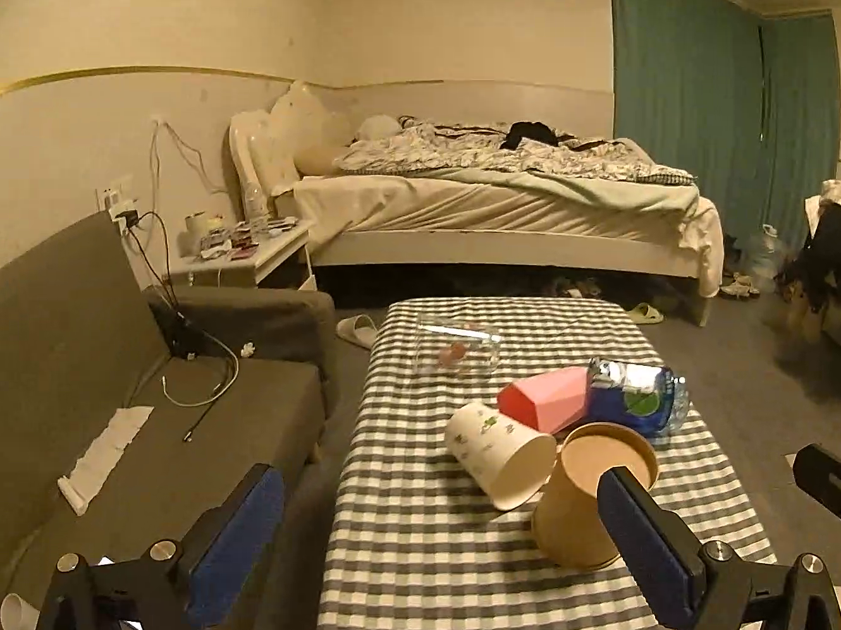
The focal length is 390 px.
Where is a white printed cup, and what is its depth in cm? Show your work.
Pixel: (498, 450)
Edge pixels: (469, 475), (527, 427)
Apparent span = √((527 - 469)² + (475 - 427)²) = 75 px
Real span ≈ 6.0 cm
Depth = focal length · real span / apparent span = 390 · 6.0 / 75 = 31.2 cm
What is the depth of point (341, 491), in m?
0.329
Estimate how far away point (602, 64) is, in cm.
210.7
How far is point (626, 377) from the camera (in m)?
0.355
